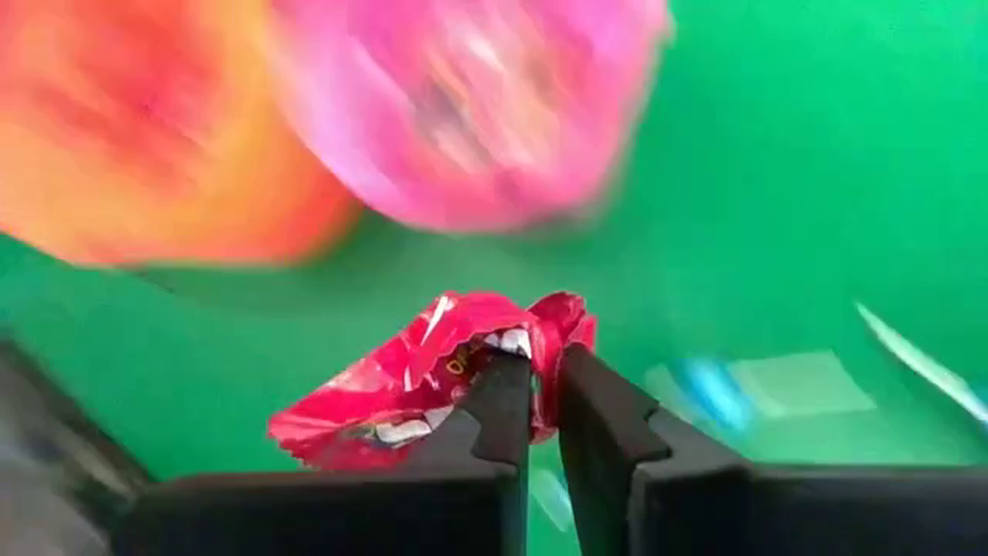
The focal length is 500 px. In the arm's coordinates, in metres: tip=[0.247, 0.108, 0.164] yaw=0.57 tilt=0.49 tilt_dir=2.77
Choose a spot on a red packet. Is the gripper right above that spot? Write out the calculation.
Red packet: at (425, 385)
Going straight down, the gripper lands at: (618, 324)
Error right in the image ≈ -0.024 m
Error up in the image ≈ -0.004 m
Image right, in the arm's axes = (cos(yaw), sin(yaw)) = (cos(0.57), sin(0.57)) = (0.842, 0.540)
Image up, in the arm's axes = (-sin(yaw), cos(yaw)) = (-0.540, 0.842)
Move = error right * image right + error up * image up = -0.024 * (0.842, 0.540) + (-0.004) * (-0.540, 0.842) = (-0.018, -0.016) m
Target = tip + move = (0.247, 0.108) + (-0.018, -0.016) = (0.229, 0.092) m
Distance to move = sqrt((-0.018)^2 + (-0.016)^2) = 0.024 m
Lined up (within 0.02 m)? 0.024 >= 0.02, so no
